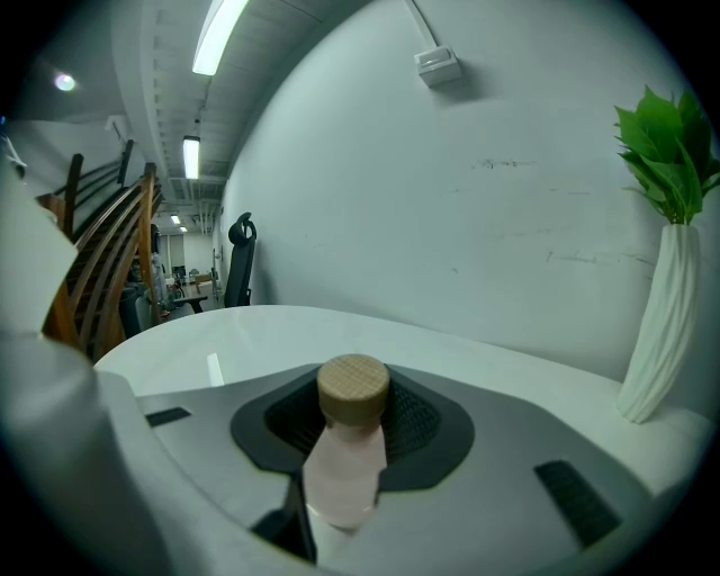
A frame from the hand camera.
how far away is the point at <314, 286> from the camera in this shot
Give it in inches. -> It's about 24.2 inches away.
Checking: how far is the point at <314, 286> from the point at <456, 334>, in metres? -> Best guess: 0.484 metres.
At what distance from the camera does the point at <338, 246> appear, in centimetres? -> Somewhere near 49.8 centimetres.
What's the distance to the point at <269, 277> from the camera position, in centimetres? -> It's about 95.2 centimetres away.
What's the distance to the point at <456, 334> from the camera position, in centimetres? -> The point at <456, 334> sits about 30.0 centimetres away.
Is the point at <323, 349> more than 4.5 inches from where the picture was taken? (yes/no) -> Yes.
